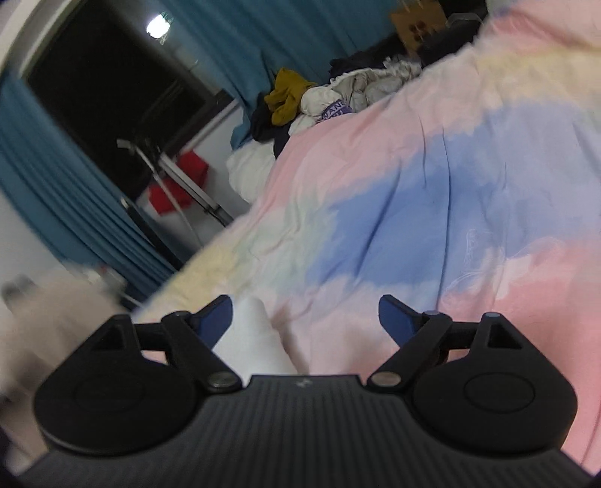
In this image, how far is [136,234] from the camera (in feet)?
5.536

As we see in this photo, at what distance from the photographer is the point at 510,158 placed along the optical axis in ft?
0.890

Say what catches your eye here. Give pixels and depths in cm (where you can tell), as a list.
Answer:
- garment (252, 338)
- blurred white mass (49, 312)
- pastel bedspread (432, 210): 30.8 cm

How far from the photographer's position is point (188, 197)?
145.8 centimetres

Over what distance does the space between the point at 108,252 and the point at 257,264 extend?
1.851 metres

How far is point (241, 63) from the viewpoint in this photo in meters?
1.199

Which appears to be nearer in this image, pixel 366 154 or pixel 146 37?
pixel 366 154

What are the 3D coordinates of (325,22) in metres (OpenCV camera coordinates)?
(0.105, -1.149, 1.183)

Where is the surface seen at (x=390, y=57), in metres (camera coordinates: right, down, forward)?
(0.443, -0.936, 1.208)

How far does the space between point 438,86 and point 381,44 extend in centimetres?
101.2

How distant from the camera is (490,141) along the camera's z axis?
0.311m

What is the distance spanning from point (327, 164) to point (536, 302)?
368 mm

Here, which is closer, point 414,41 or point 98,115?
point 414,41

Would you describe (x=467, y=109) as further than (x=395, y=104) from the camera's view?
No

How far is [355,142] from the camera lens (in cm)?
46.3

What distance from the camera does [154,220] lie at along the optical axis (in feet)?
5.507

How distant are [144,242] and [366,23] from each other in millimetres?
1975

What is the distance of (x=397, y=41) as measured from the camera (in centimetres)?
118.0
